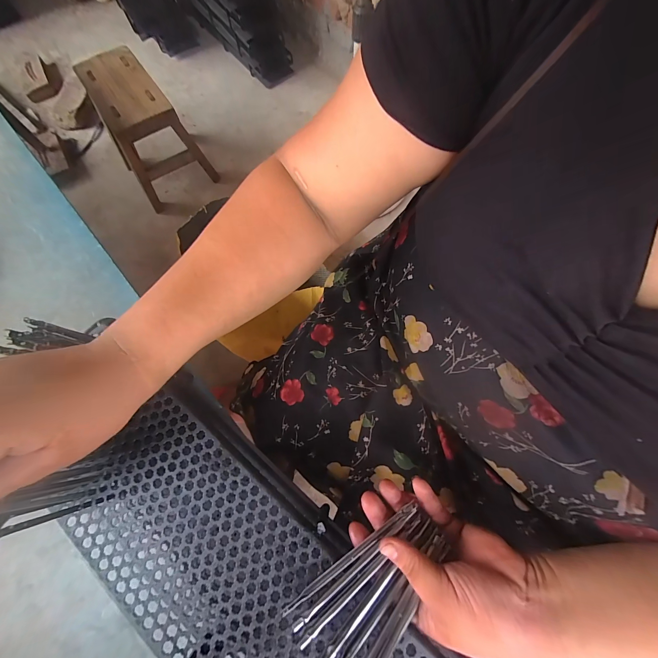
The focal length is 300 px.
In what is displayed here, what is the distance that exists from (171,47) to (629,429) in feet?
5.630

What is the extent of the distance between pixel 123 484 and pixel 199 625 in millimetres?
130

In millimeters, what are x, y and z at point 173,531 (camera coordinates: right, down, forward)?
(-134, 174, 254)

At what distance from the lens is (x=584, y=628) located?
0.196 m

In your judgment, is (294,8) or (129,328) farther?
(294,8)

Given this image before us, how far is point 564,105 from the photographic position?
137 millimetres

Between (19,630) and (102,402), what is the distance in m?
0.327

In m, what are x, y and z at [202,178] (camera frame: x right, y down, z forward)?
(-0.436, -0.522, 1.020)

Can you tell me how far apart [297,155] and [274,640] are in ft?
1.276

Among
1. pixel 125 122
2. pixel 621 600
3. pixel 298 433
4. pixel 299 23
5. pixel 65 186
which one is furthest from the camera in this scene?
pixel 299 23

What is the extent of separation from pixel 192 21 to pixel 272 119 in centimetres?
57.0

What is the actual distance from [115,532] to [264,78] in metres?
1.423

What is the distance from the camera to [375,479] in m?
0.332

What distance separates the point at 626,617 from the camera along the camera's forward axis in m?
0.197

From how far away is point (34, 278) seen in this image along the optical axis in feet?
1.366

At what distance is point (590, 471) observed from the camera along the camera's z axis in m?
0.234

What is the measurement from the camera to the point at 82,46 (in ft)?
3.884

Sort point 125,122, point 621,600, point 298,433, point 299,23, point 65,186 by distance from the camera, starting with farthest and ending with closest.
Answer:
point 299,23, point 65,186, point 125,122, point 298,433, point 621,600

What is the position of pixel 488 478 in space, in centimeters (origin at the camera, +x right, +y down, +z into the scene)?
(16.7, 15.7, 30.8)

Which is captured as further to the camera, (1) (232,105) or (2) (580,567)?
(1) (232,105)

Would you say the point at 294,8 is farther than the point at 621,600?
Yes

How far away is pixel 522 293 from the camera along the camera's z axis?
18.2cm

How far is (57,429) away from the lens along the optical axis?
172 millimetres
